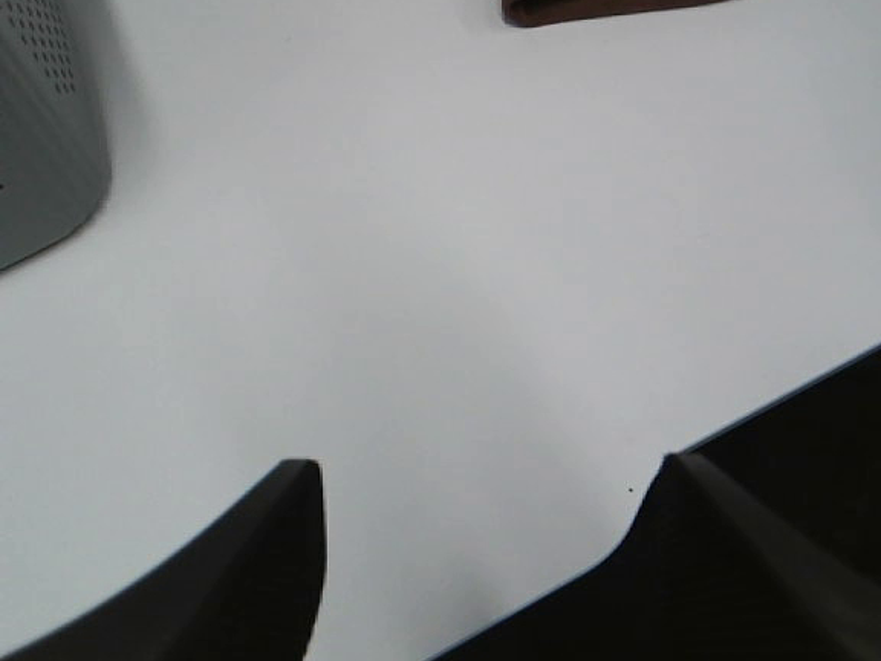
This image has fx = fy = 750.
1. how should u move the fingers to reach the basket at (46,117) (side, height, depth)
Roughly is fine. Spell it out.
twenty centimetres to the left, then three centimetres up, then twenty-six centimetres forward
